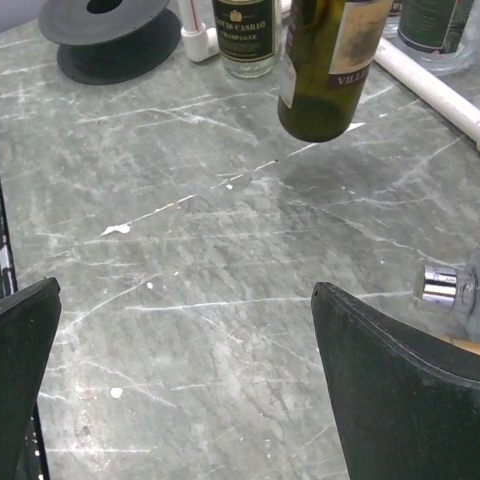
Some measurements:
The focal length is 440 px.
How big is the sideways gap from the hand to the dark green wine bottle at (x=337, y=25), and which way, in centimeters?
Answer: It's 10.5 cm right.
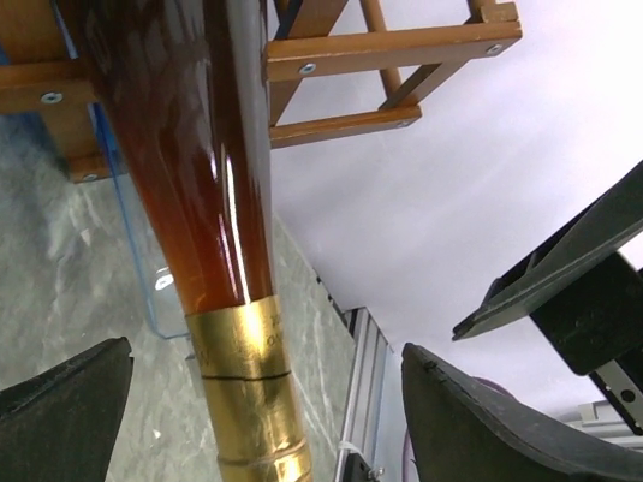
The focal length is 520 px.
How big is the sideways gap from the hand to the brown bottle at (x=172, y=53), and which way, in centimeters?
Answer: It's 2.5 cm left.
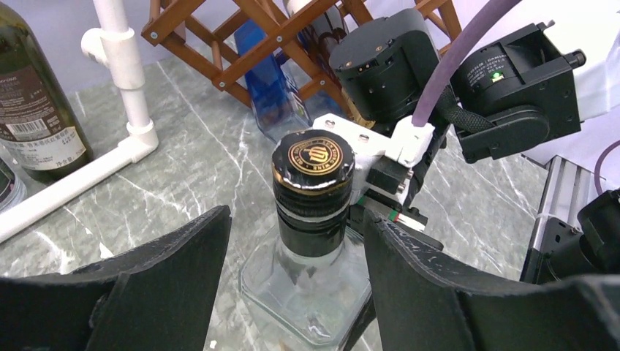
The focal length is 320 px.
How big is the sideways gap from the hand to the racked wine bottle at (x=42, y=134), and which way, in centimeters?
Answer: It's 28.3 cm left.
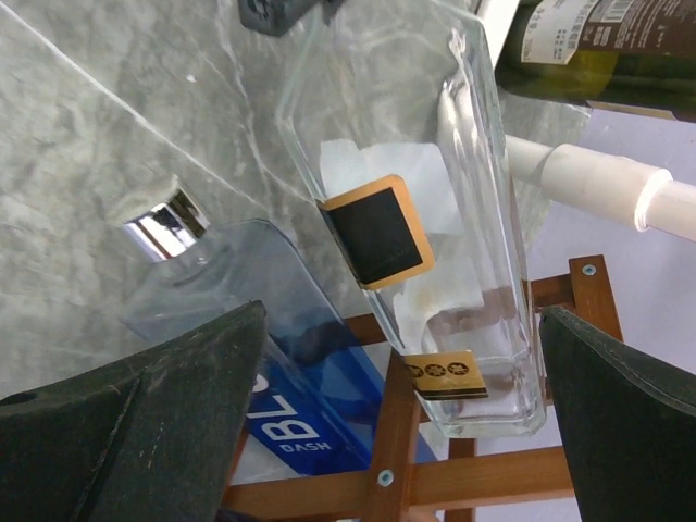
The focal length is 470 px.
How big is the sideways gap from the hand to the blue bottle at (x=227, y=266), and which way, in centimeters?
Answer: It's 7.6 cm left.
